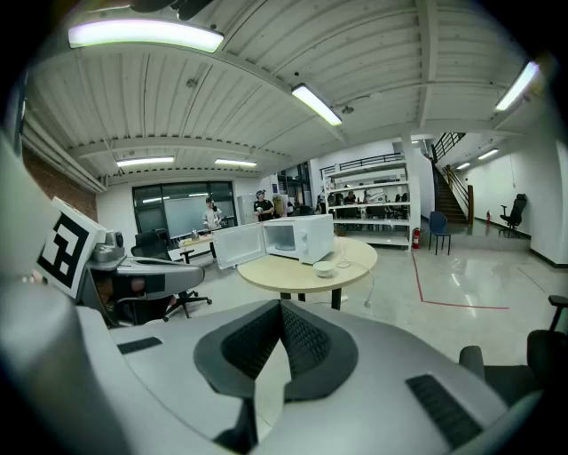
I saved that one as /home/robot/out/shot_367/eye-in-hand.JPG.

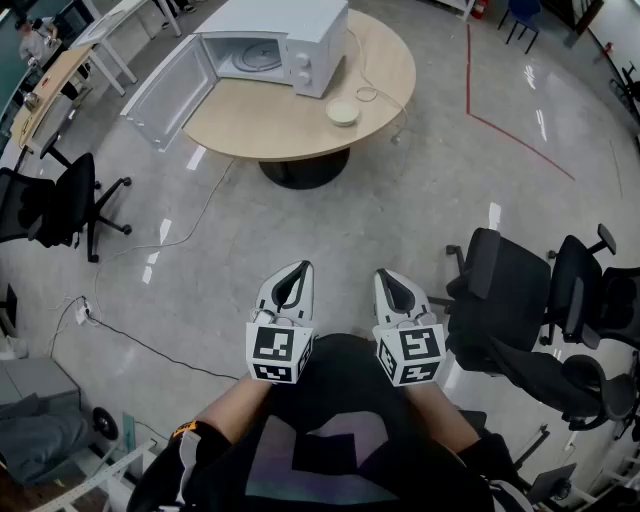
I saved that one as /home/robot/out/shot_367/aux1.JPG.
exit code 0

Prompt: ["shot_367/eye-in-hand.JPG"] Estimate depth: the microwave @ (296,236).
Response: 74.8 centimetres

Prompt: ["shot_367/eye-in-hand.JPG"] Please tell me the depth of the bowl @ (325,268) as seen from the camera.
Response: 57.7 centimetres

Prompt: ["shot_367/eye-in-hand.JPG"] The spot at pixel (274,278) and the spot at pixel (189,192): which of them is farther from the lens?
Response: The spot at pixel (189,192)

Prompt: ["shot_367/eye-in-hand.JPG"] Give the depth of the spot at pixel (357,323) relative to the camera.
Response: 6.1 centimetres

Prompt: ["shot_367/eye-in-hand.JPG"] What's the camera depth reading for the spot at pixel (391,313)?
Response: 103.1 centimetres

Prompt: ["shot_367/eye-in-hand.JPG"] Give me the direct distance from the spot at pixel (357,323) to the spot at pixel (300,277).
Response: 58.1 centimetres

